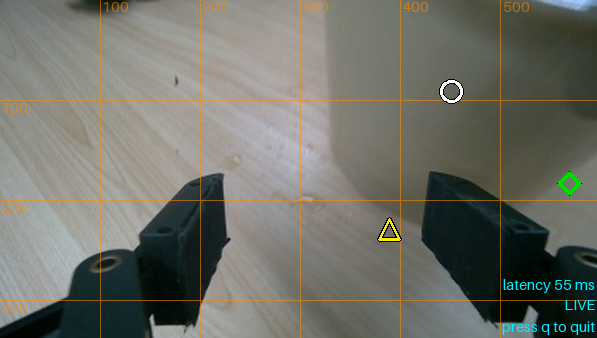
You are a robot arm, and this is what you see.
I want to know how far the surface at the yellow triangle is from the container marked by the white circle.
9.2 cm.
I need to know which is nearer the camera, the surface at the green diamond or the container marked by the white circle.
The container marked by the white circle.
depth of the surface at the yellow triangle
17.2 cm.
